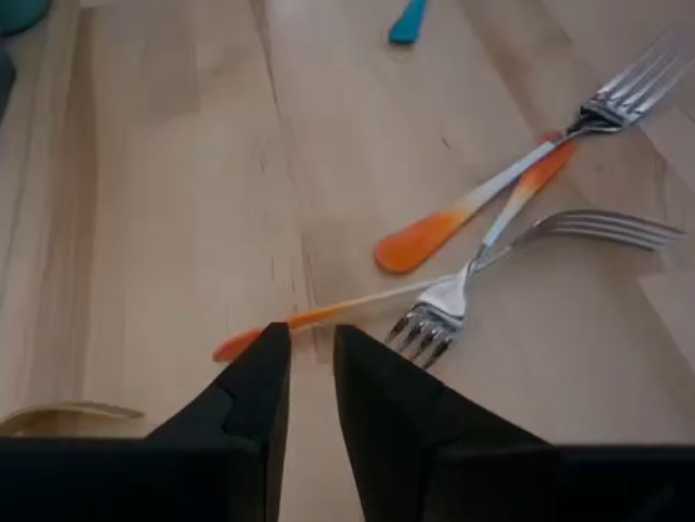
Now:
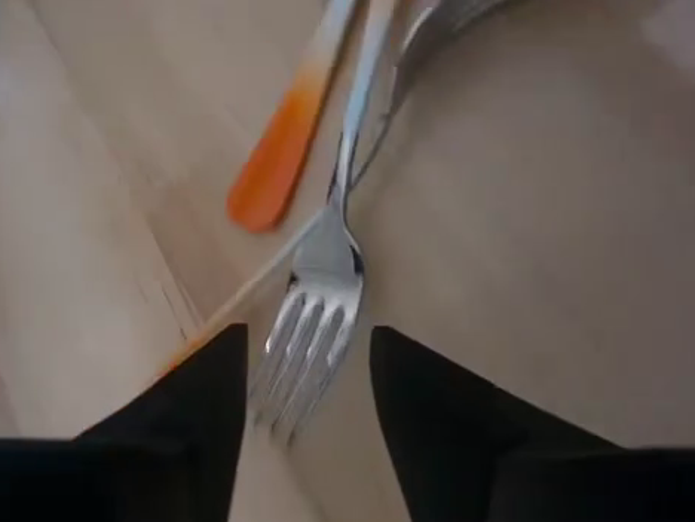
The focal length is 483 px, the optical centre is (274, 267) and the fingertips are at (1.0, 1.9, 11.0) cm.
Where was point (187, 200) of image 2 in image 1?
[340, 234]
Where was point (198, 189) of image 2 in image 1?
[352, 230]
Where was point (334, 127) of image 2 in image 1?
[468, 240]
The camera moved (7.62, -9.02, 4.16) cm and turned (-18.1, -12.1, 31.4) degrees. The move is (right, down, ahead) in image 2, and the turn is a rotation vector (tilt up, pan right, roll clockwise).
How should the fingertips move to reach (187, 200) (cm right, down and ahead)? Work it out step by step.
Same point in image 1: (340, 234)
Lens distortion: small
With the camera's turn undone = (340, 234) rotated by (18.1, 12.1, -31.4) degrees = (378, 8)
Disparity in y = 8 − 200 = -192 px
Pixels from centre = 8 − 267 = -259 px
Depth = (focal length × move down − pixels from centre × move ahead) ÷ disparity = (483 × (-9.02) − (-259) × 4.16) ÷ (-192) = (-4356.66 − (-1077.44)) ÷ (-192) = -3279.22 ÷ (-192) = 17.1 cm
Right of the camera = (x − centre x) × depth ÷ focal length = (187 − 274) × 17.1 ÷ 483 = -3.1 cm
Down from the camera = (y − centre y) × depth ÷ focal length = (200 − 267) × 17.1 ÷ 483 = -2.4 cm
From the fingertips = (right, down, depth) − fingertips = (-3.1, -2.4, 17.1) − (1.0, 1.9, 11.0) = (-4.1, -4.3, 6.1) cm
Would closing now pinch that exact spot? no
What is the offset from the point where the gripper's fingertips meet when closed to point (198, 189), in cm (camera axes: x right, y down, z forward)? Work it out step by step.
Same point in image 1: (352, 230)
Lens distortion: small
With the camera's turn undone = (352, 230) rotated by (18.1, 12.1, -31.4) degrees = (389, -5)
Disparity in y = -5 − 189 = -194 px
Pixels from centre = -5 − 267 = -272 px
Depth = (focal length × move down − pixels from centre × move ahead) ÷ disparity = (483 × (-9.02) − (-272) × 4.16) ÷ (-194) = (-4356.66 − (-1131.52)) ÷ (-194) = -3225.14 ÷ (-194) = 16.6 cm
Right of the camera = (x − centre x) × depth ÷ focal length = (198 − 274) × 16.6 ÷ 483 = -2.6 cm
Down from the camera = (y − centre y) × depth ÷ focal length = (189 − 267) × 16.6 ÷ 483 = -2.7 cm
From the fingertips = (right, down, depth) − fingertips = (-2.6, -2.7, 16.6) − (1.0, 1.9, 11.0) = (-3.6, -4.6, 5.6) cm
Would closing now pinch that exact spot? no
